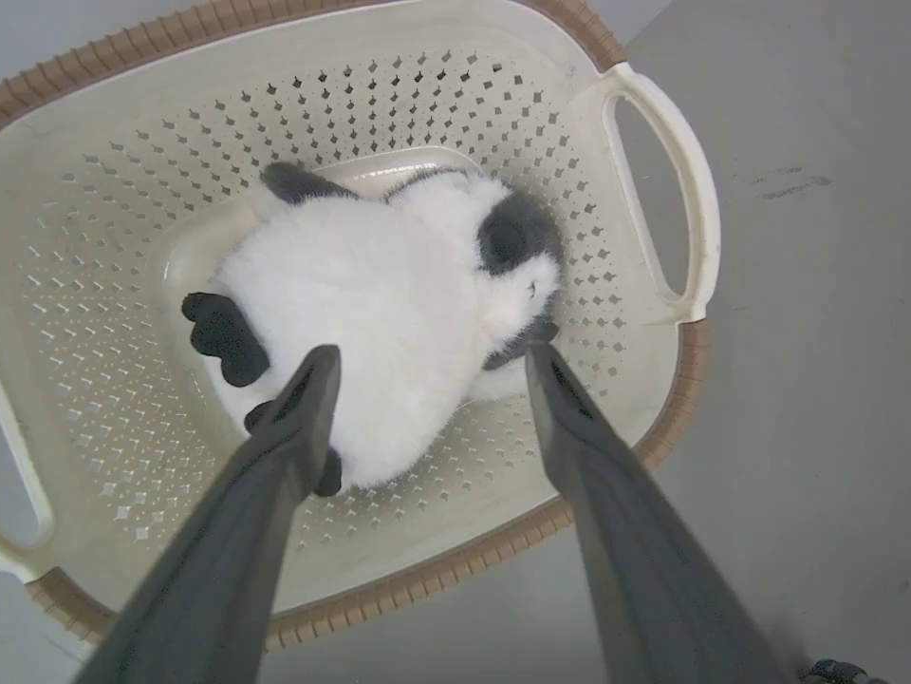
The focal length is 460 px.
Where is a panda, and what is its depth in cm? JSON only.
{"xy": [374, 285], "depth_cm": 21.4}
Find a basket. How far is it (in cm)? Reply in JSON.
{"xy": [126, 170], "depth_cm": 23.5}
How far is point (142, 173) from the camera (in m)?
0.245
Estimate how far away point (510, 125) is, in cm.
26.7
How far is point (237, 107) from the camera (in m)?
0.229
